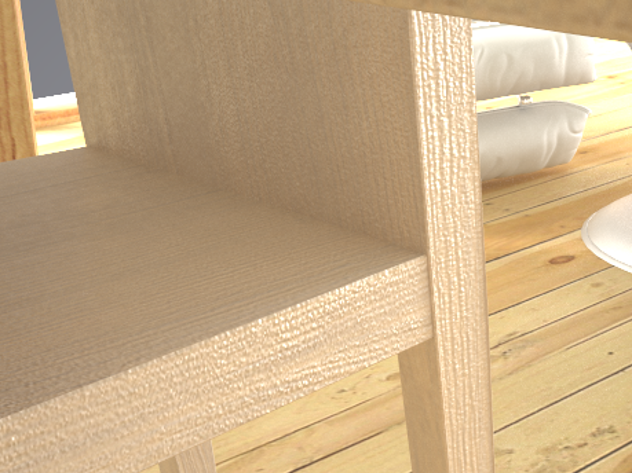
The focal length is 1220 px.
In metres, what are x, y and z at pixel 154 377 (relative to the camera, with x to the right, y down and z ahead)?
(-0.07, 0.06, 0.53)

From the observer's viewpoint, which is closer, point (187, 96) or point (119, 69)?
point (187, 96)

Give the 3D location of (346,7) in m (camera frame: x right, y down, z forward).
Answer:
(0.02, -0.12, 0.63)

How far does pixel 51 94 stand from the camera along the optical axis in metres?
2.94

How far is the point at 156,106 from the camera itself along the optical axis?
810mm

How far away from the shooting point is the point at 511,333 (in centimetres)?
164

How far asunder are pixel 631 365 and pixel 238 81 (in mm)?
949

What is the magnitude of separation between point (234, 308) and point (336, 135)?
14 cm

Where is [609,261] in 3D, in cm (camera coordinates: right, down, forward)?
(46, 4, 189)

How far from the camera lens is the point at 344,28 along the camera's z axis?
64 centimetres

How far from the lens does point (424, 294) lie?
25.7 inches

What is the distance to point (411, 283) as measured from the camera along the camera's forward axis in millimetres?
643

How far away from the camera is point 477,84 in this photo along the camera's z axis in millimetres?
2141

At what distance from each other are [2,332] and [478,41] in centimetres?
167

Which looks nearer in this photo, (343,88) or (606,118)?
(343,88)

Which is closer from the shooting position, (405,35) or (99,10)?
(405,35)

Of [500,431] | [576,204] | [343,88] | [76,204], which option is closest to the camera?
[343,88]

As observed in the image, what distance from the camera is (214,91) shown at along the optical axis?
0.75 meters

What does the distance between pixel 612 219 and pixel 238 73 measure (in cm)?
137

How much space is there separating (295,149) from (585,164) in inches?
71.6

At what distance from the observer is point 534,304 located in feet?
5.70

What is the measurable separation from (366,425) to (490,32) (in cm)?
100

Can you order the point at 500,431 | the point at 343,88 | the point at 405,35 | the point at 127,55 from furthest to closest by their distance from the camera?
1. the point at 500,431
2. the point at 127,55
3. the point at 343,88
4. the point at 405,35
